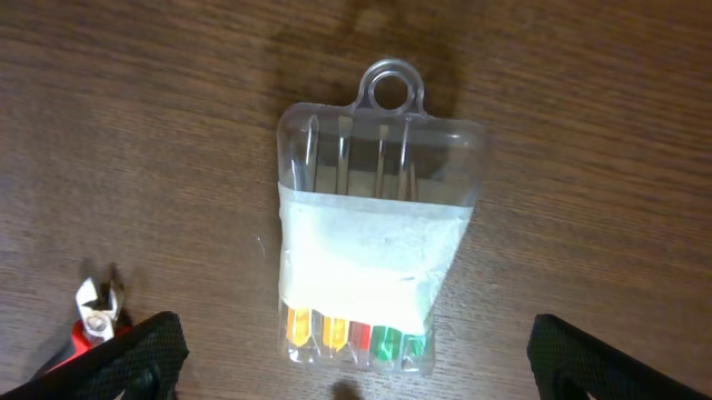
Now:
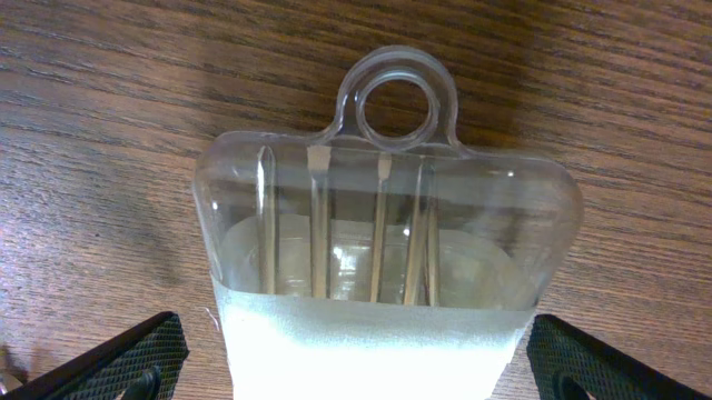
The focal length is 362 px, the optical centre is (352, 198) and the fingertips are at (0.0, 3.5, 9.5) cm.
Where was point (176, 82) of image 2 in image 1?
[259, 79]
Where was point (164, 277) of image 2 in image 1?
[232, 212]
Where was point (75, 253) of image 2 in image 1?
[176, 192]
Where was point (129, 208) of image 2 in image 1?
[217, 160]
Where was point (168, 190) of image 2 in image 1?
[244, 149]
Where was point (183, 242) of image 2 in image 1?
[248, 186]
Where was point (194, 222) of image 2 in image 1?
[258, 172]
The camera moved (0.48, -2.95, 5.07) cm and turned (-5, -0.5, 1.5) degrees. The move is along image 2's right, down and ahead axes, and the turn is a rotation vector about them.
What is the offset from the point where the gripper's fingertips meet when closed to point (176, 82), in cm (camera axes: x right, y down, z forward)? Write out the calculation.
In image 1: (259, 79)
Lens distortion: small
Without the rotation = (259, 79) rotated by (5, 0.5, -1.5) degrees = (256, 46)
Shift in x = 256 - 176 = 80 px
Pixels from centre = 256 - 352 = -96 px
Depth = (focal length * move right - pixels from centre * move ahead) / shift = (362 * 0.48 - (-96) * 5.07) / 80 = (173.76 - (-486.72)) / 80 = 660.48 / 80 = 8.3 cm
Right of the camera = (x - centre x) * depth / focal length = (176 - 352) * 8.3 / 362 = -4.0 cm
Down from the camera = (y - centre y) * depth / focal length = (82 - 198) * 8.3 / 362 = -2.7 cm
Offset = (right, down, depth) - fingertips = (-4.0, -2.7, 8.3) - (0.0, 3.5, 9.5) = (-4.0, -6.2, -1.2) cm
Between the fingers? no
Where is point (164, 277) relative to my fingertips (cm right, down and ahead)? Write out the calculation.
In image 1: (232, 212)
Lens distortion: small
Without the rotation = (232, 212) rotated by (5, 0.5, -1.5) degrees = (235, 183)
Shift in y = 183 - 277 = -94 px
Pixels from centre = 183 - 198 = -15 px
Depth = (focal length * move down - pixels from centre * move ahead) / shift = (362 * (-2.95) - (-15) * 5.07) / (-94) = (-1067.9 - (-76.05)) / (-94) = -991.85 / (-94) = 10.6 cm
Right of the camera = (x - centre x) * depth / focal length = (164 - 352) * 10.6 / 362 = -5.5 cm
Down from the camera = (y - centre y) * depth / focal length = (277 - 198) * 10.6 / 362 = 2.3 cm
Offset = (right, down, depth) - fingertips = (-5.5, 2.3, 10.6) - (0.0, 3.5, 9.5) = (-5.5, -1.2, 1.1) cm
Between the fingers? no
